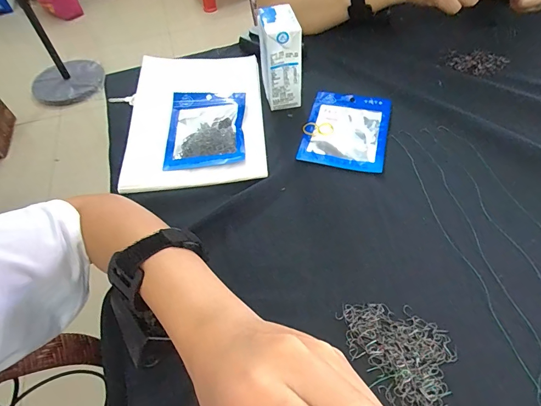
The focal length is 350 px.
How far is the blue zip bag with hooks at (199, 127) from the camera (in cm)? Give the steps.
Opposite edges: (167, 134), (244, 134)
Actual span ≈ 9.8 cm
Span in pixels = 244 - 167 = 77 px
Depth = focal length * actual span / span in pixels = 350 * 9.8 / 77 = 44.5 cm
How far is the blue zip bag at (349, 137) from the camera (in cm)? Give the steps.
Opposite edges: (303, 126), (386, 137)
Actual span ≈ 10.7 cm
Span in pixels = sqrt((386 - 303)^2 + (137 - 126)^2) = 84 px
Depth = focal length * actual span / span in pixels = 350 * 10.7 / 84 = 44.6 cm
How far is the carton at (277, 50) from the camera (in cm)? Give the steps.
Opposite edges: (278, 4), (285, 108)
Actual span ≈ 13.4 cm
Span in pixels = sqrt((285 - 278)^2 + (108 - 4)^2) = 104 px
Depth = focal length * actual span / span in pixels = 350 * 13.4 / 104 = 45.1 cm
